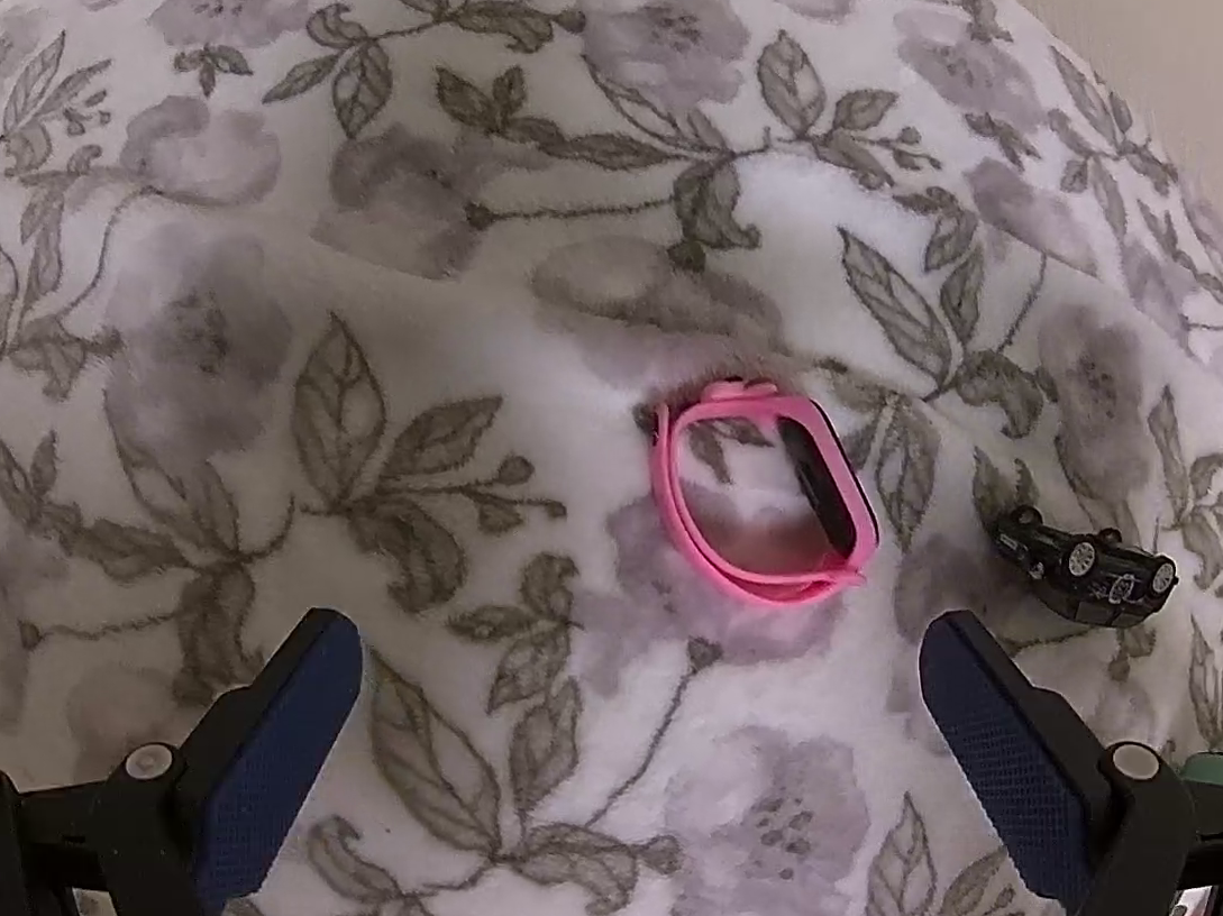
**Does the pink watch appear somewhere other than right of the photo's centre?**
No.

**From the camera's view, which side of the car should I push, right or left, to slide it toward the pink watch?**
Right.

